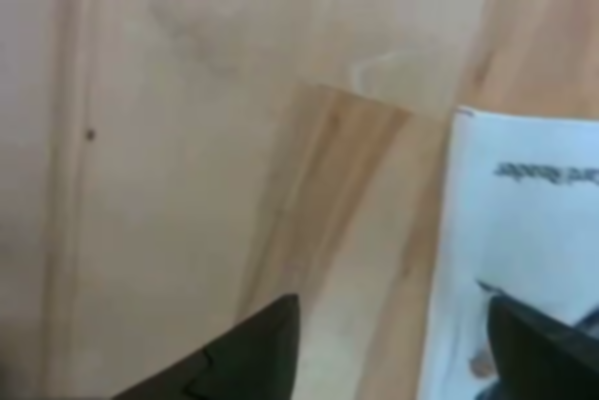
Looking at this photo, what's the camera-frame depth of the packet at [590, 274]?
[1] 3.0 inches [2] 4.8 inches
2
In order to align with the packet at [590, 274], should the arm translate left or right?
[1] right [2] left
1
